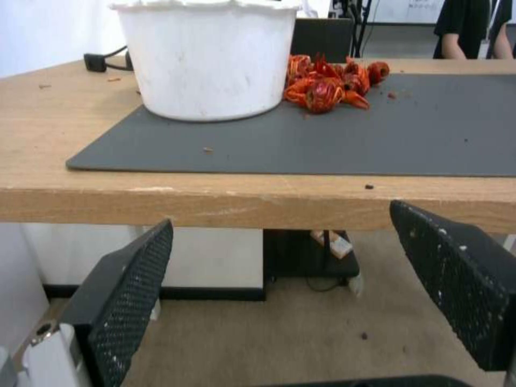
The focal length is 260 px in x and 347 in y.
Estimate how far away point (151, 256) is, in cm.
9.8
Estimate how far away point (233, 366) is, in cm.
92.1
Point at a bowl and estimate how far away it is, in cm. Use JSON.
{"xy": [209, 58], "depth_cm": 25.1}
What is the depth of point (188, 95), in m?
0.270
